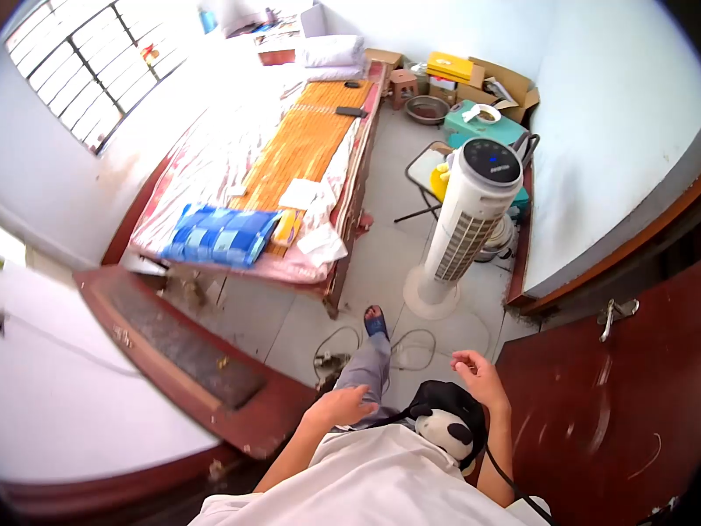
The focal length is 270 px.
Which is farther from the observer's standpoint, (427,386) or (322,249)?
(322,249)

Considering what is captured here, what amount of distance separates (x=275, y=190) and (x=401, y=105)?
1.419m

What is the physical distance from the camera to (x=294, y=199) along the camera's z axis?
1.291 meters

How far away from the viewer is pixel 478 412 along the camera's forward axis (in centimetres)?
47.7

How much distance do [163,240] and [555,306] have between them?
224.4 cm

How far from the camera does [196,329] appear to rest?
3.220ft

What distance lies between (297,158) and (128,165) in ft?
5.662

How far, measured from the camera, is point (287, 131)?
4.929ft

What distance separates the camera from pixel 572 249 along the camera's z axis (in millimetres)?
839

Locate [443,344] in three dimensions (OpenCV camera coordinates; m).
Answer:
(0.504, 0.436, 1.352)

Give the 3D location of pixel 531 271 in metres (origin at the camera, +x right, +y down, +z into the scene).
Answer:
(0.923, 0.042, 1.150)

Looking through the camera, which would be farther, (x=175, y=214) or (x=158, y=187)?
(x=158, y=187)

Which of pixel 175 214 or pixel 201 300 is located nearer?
pixel 175 214

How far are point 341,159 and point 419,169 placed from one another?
41.5cm

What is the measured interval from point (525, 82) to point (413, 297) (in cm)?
221.4

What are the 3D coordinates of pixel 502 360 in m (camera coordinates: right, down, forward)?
(0.820, 0.522, 1.218)

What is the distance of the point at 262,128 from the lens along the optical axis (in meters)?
1.534

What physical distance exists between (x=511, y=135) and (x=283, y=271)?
1794 mm

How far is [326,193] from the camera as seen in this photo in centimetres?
128.2

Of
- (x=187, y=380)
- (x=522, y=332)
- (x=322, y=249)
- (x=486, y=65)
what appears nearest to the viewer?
(x=187, y=380)

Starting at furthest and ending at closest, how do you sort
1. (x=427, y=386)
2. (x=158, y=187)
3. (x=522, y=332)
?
(x=158, y=187), (x=522, y=332), (x=427, y=386)

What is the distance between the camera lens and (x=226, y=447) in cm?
55.7

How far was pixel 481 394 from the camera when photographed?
1.299 ft
